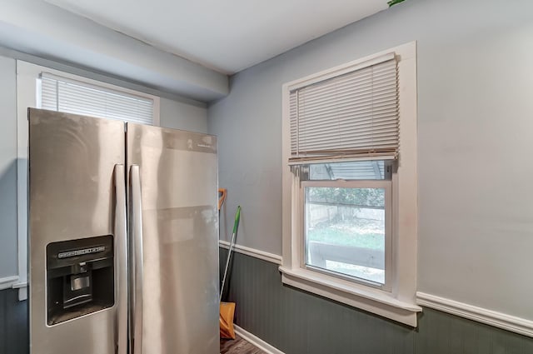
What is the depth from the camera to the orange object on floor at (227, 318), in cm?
213.3
